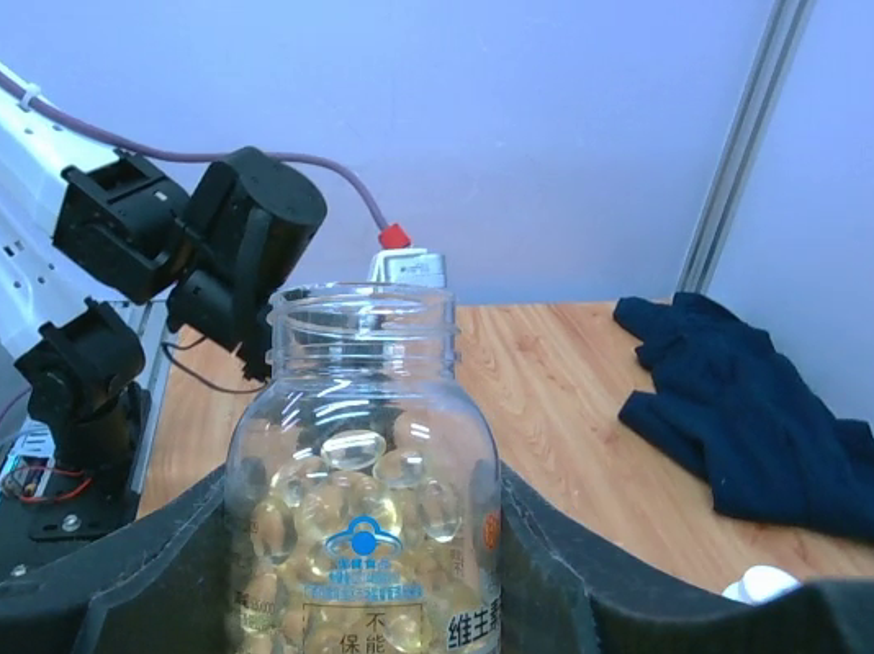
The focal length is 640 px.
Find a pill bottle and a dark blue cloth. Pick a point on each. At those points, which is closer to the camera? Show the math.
Pill bottle: at (362, 461), depth ≈ 10.0 cm
Dark blue cloth: at (734, 412), depth ≈ 65.2 cm
Compare the depths: 10.0 < 65.2
Closer: pill bottle
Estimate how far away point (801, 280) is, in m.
0.749
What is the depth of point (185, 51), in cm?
68.1
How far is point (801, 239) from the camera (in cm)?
74.6
